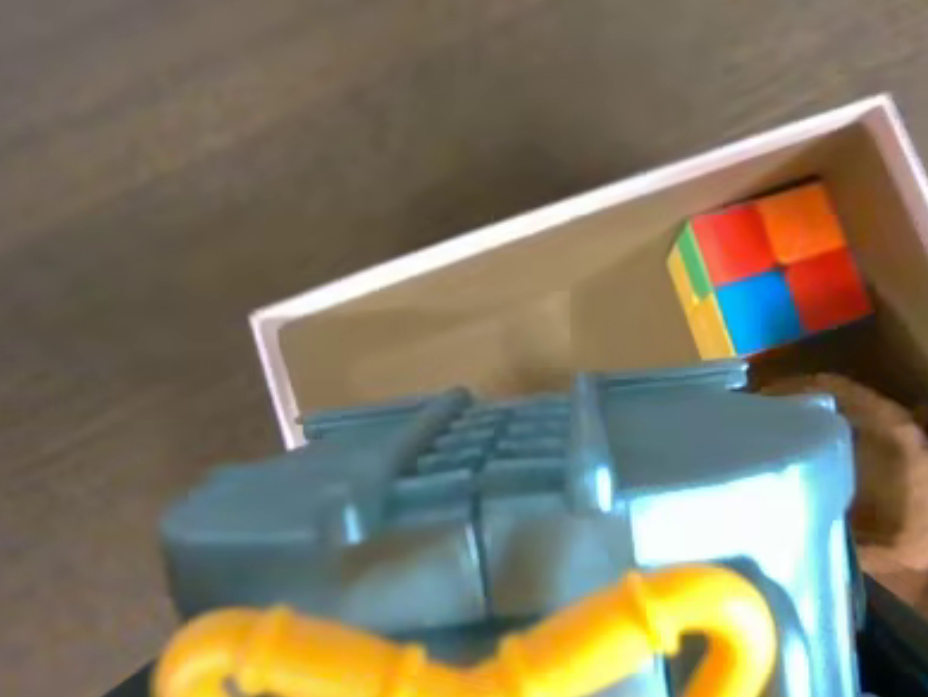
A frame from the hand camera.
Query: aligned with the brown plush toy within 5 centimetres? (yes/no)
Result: no
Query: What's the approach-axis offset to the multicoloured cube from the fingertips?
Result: I'd say 17.1 centimetres.
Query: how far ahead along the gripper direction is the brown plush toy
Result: About 9.9 centimetres.
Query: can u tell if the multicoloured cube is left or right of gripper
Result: Right, judging by the image.
